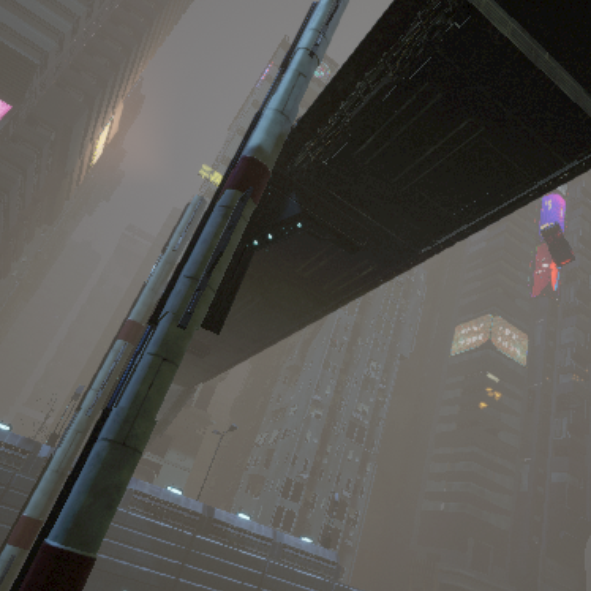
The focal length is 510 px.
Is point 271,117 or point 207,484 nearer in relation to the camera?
point 271,117

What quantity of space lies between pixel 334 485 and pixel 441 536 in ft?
71.7

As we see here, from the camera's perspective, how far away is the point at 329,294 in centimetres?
1862

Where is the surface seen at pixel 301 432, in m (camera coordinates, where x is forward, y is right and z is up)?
(56.49, 0.76, -15.52)

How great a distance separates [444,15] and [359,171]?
14.1 ft

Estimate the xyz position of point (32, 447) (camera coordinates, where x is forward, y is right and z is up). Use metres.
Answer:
(32.73, -16.65, -9.77)

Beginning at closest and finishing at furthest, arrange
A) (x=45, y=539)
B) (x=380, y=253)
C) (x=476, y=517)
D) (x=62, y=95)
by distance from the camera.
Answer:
1. (x=45, y=539)
2. (x=380, y=253)
3. (x=62, y=95)
4. (x=476, y=517)

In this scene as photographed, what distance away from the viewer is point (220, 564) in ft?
114

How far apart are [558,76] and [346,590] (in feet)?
130

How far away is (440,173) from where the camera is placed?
40.2ft

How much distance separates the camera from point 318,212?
14072mm

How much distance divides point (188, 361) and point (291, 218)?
18.2 meters

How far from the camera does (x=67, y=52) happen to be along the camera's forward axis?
55663 mm

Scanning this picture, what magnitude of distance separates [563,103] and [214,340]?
19530 mm

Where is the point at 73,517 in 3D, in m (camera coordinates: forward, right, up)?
(8.38, -3.63, -3.67)

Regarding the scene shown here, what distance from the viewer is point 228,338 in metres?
25.1

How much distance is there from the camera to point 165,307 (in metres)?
11.0

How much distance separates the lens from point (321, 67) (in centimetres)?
8134

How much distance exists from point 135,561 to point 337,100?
31.9 metres

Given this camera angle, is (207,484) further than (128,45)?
Yes

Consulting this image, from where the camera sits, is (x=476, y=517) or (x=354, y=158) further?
(x=476, y=517)

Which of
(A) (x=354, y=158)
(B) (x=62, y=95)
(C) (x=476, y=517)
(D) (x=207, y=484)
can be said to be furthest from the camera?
(D) (x=207, y=484)

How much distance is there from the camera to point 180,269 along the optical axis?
11.7 meters
